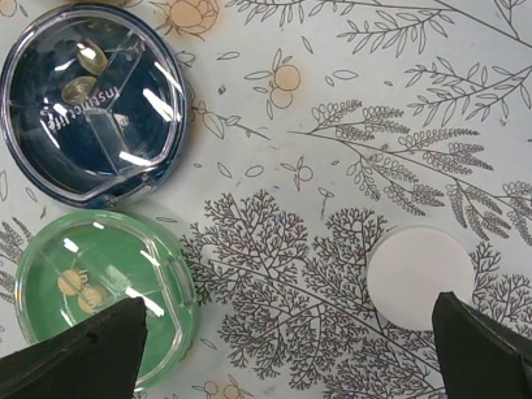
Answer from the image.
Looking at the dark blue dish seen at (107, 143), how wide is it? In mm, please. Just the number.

72

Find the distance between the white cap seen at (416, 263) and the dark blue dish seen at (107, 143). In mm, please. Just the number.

124

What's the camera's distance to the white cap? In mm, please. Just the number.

186

